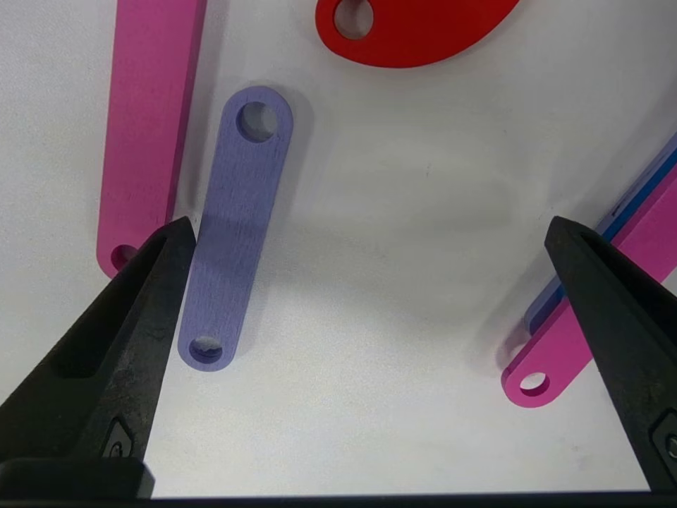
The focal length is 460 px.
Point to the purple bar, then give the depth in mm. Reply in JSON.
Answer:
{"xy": [235, 236], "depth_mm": 129}

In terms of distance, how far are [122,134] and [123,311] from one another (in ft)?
0.169

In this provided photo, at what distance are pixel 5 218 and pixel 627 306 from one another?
156 millimetres

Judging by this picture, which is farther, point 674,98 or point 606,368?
point 674,98

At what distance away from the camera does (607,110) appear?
122 mm

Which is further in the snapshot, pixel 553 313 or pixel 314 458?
pixel 314 458

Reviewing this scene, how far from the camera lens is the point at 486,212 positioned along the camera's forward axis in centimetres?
13.2

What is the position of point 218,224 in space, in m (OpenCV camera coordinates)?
(-0.033, -0.008, 0.127)

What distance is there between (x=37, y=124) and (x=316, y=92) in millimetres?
74

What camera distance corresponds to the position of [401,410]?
16.0 centimetres

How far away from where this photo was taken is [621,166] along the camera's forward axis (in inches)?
5.05

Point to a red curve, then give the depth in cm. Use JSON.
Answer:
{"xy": [413, 27], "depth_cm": 10.7}

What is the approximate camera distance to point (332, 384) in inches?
6.08

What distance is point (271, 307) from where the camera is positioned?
0.466 ft

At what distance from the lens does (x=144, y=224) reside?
0.406 ft

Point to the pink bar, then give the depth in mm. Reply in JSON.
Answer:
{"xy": [147, 120], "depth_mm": 113}

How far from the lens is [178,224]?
0.378 ft

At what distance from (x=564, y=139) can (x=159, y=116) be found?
108mm

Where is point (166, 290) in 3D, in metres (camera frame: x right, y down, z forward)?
(-0.038, 0.008, 0.100)

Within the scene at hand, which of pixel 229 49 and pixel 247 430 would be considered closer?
pixel 229 49
